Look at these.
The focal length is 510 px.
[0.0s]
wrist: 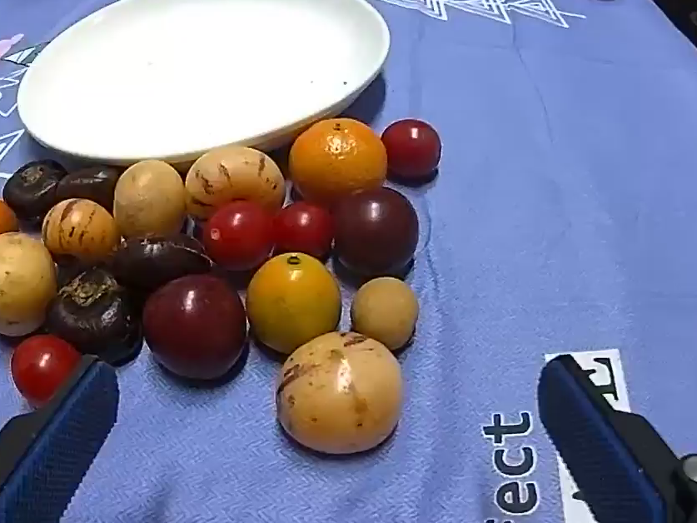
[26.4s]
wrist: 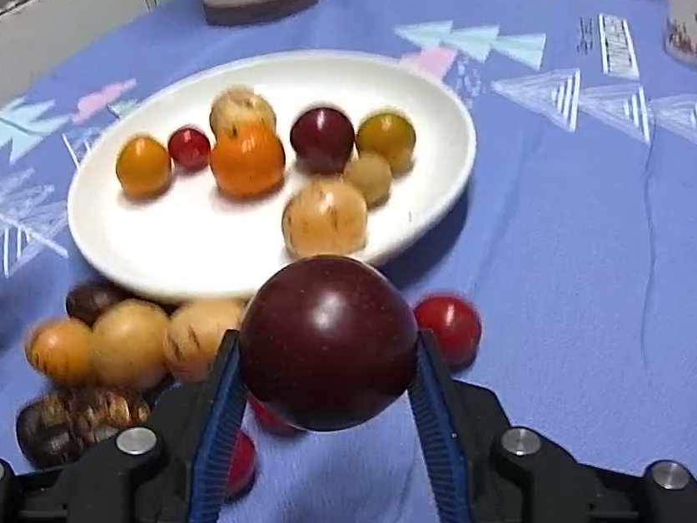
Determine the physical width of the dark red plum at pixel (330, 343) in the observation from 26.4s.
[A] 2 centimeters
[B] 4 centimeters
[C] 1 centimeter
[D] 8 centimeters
[B] 4 centimeters

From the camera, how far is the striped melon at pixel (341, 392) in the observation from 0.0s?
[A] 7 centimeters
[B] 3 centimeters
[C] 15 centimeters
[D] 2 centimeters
[C] 15 centimeters

